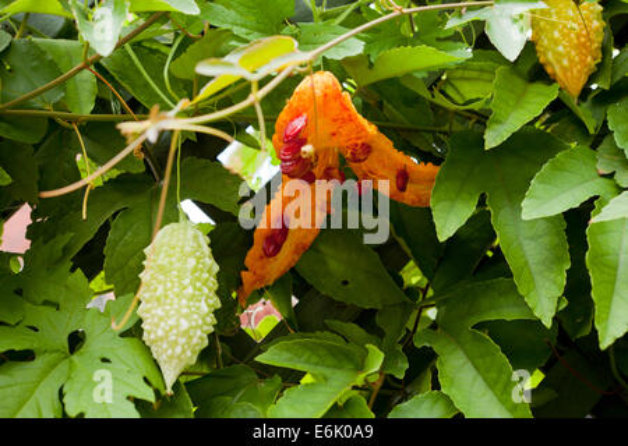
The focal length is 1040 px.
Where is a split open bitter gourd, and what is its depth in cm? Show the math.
Pixel: (314, 160)
Opposite edges: (239, 297), (362, 119)
Size in the image = √((362 - 239)² + (297 - 119)²) = 216 px
True size ≈ 8.1 cm
Depth = focal length × true size / size in the image = 1040 × 8.1 / 216 = 39.0 cm
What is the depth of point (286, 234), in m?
0.413
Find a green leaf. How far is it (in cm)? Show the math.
Pixel: (504, 204)
Opposite edges: (465, 133), (554, 312)
Size in the image = √((554 - 465)² + (312 - 133)²) = 200 px
True size ≈ 7.7 cm
Depth = focal length × true size / size in the image = 1040 × 7.7 / 200 = 40.0 cm
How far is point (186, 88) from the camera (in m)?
0.438
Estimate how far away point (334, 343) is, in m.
0.401
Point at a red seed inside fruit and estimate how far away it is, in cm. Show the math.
Pixel: (275, 240)
Opposite edges: (265, 255), (285, 225)
Size in the image = √((285 - 265)² + (255 - 225)²) = 36 px
True size ≈ 1.4 cm
Depth = focal length × true size / size in the image = 1040 × 1.4 / 36 = 40.4 cm
